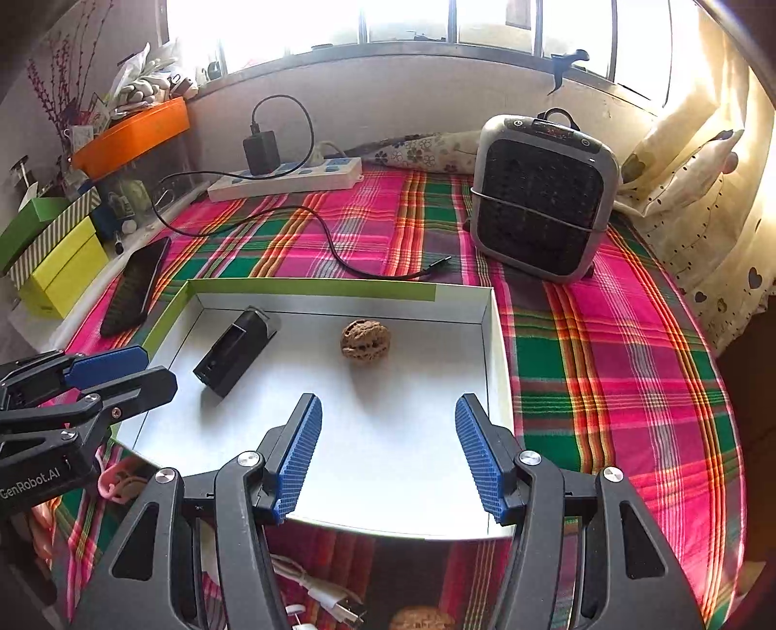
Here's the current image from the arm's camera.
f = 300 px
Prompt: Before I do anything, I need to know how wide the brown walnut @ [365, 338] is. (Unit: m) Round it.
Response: 0.03 meters.

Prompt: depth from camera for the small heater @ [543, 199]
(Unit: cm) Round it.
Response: 19 centimeters.

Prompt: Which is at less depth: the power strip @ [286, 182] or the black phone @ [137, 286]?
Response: The black phone.

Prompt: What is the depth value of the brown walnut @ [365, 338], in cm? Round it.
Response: 17 centimeters.

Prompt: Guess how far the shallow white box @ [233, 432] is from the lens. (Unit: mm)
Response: 159 millimeters.

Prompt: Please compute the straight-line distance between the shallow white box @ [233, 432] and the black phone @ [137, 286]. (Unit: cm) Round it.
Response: 24 centimeters.

